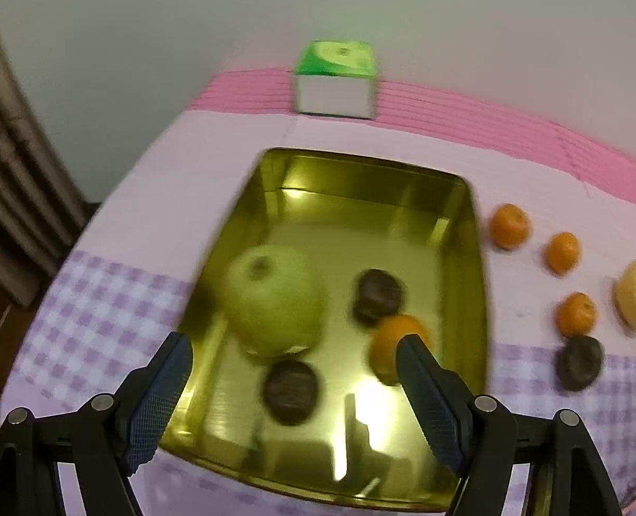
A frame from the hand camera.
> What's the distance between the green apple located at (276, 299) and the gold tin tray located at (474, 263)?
Roughly 0.14 m.
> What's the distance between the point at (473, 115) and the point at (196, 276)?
Roughly 0.41 m.
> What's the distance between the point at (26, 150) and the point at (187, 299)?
Roughly 0.93 m.
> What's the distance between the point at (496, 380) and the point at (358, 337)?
Roughly 0.11 m.
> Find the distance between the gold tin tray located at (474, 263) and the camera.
Roughly 0.21 m.
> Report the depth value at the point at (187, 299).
Roughly 0.17 m.
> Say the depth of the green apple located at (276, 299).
Roughly 0.17 m.
